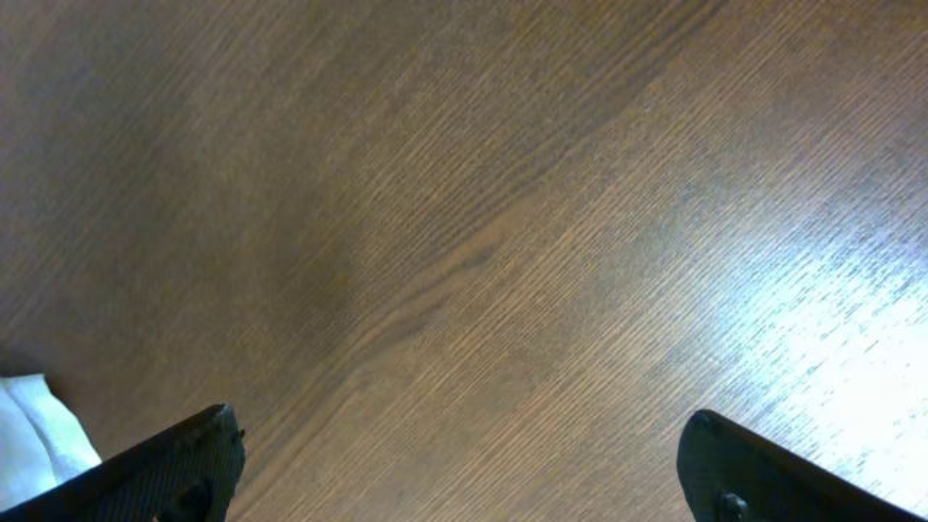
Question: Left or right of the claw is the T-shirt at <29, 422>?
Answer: For the T-shirt at <29, 422>, it's left.

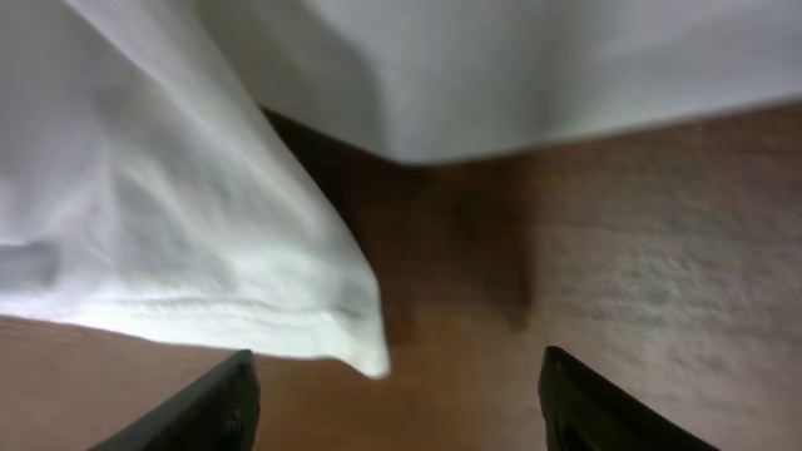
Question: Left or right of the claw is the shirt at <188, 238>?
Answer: For the shirt at <188, 238>, it's left.

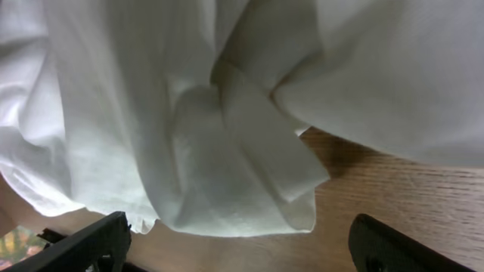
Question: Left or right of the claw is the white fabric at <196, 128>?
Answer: For the white fabric at <196, 128>, it's left.

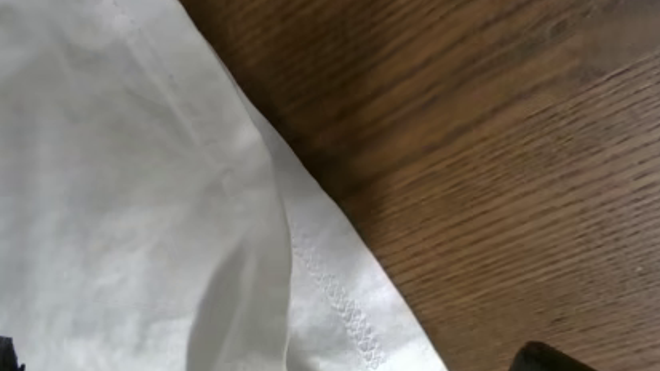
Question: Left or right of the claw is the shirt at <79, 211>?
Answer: For the shirt at <79, 211>, it's left.

